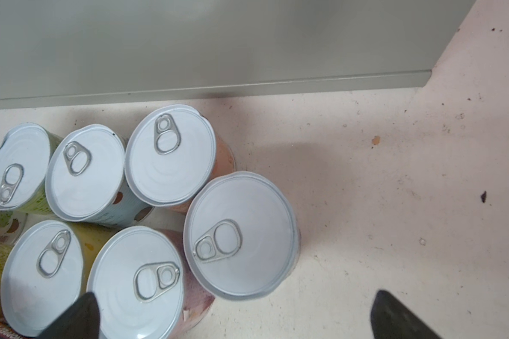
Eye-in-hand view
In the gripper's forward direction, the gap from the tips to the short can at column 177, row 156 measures 12.6 centimetres.
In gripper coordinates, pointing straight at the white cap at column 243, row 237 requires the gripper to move down.
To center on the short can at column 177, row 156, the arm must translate left.
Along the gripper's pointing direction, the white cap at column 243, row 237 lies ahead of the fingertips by 7.7 centimetres.
